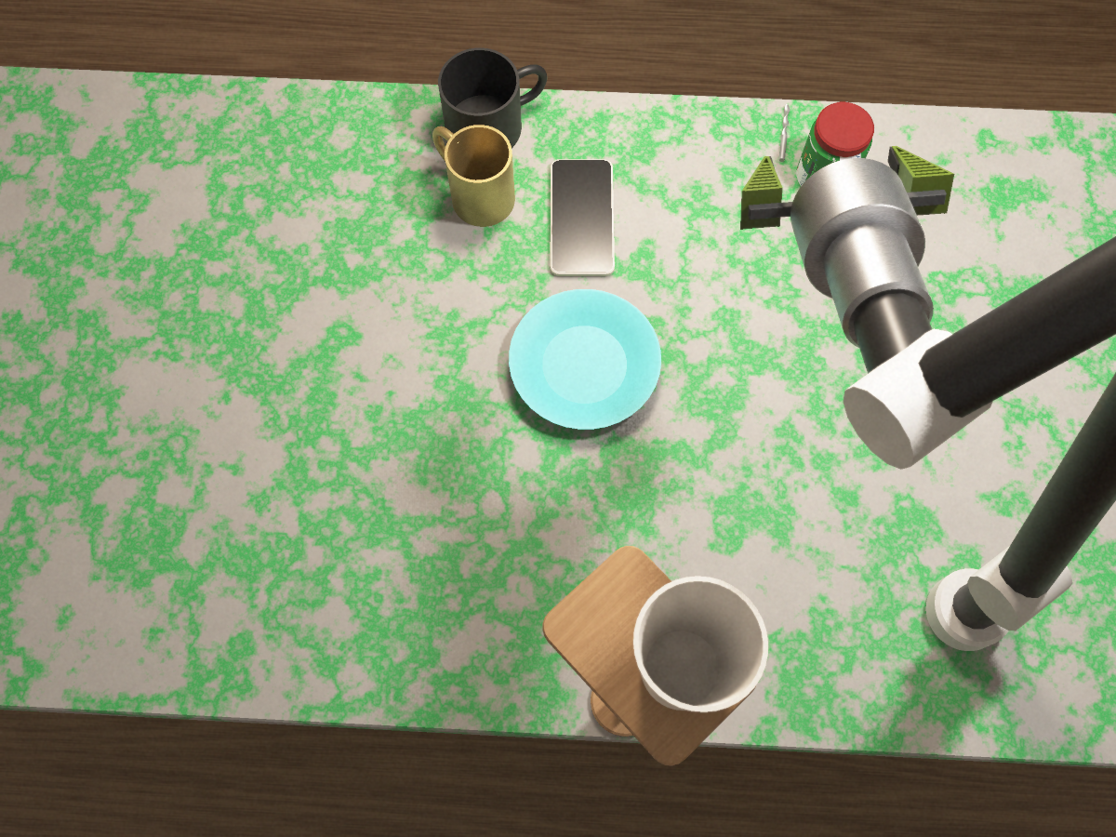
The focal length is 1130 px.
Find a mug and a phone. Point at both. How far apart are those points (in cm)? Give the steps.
Mug: at (478, 162), depth: about 123.2 cm
Phone: at (581, 218), depth: about 122.7 cm
Gap across the image: about 12.8 cm
Depth gap = 123.2 - 122.7 = 0.5 cm
Distance = sqrt(gap across the image^2 + depth gap^2) = sqrt(12.8^2 + 0.5^2) = 12.8 cm
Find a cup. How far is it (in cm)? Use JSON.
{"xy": [699, 644], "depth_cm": 76.6}
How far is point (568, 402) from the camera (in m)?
1.156
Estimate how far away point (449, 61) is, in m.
1.208
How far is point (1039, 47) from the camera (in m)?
2.104
